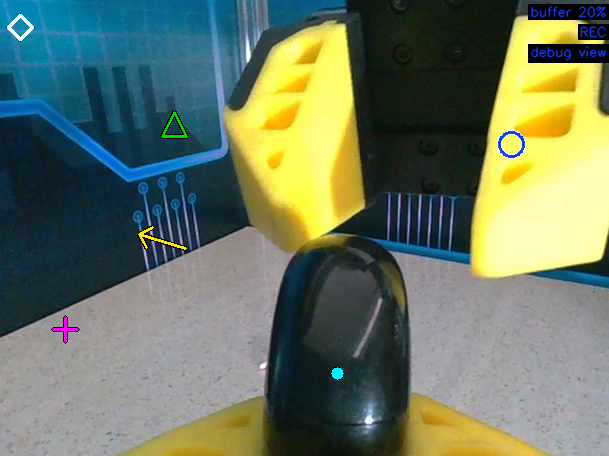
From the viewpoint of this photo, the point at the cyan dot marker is 57 millimetres away.
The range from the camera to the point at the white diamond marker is 567 millimetres.
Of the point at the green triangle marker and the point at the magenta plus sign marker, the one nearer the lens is the point at the magenta plus sign marker.
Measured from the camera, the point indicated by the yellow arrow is 733 millimetres away.
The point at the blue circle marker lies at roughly 89 millimetres from the camera.
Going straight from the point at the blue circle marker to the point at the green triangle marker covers 732 millimetres.
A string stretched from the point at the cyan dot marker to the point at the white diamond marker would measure 651 millimetres.
